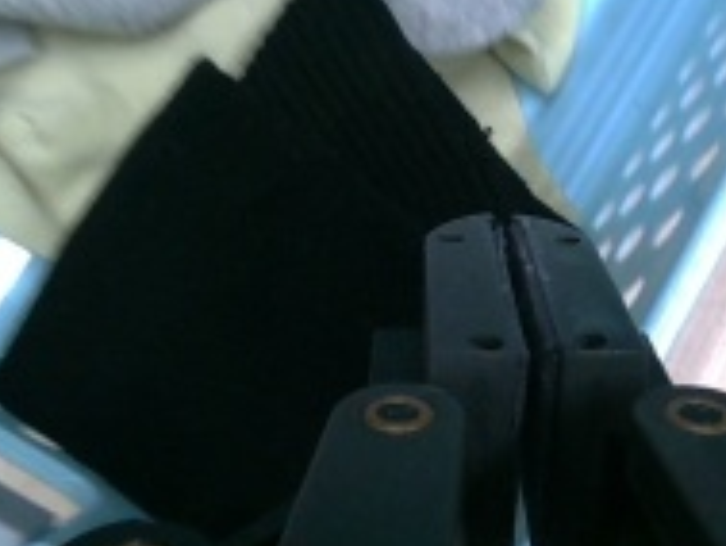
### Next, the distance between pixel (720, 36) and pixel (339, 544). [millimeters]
177 mm

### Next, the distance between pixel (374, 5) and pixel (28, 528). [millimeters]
117 mm

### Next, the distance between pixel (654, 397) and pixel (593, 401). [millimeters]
8 mm

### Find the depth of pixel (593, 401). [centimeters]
8.3 cm

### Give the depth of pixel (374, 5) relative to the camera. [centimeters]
17.5 cm

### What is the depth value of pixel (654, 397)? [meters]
0.076 m

